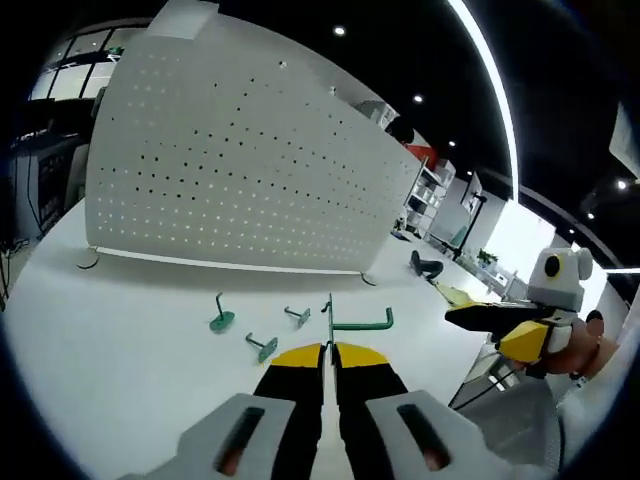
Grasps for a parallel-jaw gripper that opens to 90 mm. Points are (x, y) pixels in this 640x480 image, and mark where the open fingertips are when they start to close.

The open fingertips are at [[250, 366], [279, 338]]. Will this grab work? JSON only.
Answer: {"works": true}

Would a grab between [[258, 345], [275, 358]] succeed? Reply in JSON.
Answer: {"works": true}

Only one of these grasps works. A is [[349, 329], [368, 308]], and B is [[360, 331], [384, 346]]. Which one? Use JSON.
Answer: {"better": "B", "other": "slips"}

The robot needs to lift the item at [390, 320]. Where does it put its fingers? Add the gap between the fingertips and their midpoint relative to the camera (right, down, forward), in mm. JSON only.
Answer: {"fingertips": [[357, 329], [387, 349]], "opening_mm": 34, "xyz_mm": [43, 85, 174]}

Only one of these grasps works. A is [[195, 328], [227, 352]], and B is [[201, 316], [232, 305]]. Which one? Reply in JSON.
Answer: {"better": "B", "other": "misses"}

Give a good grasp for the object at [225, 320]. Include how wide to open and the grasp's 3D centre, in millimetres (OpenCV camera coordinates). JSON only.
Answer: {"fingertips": [[213, 321], [230, 308]], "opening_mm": 41, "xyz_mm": [-146, 99, 265]}

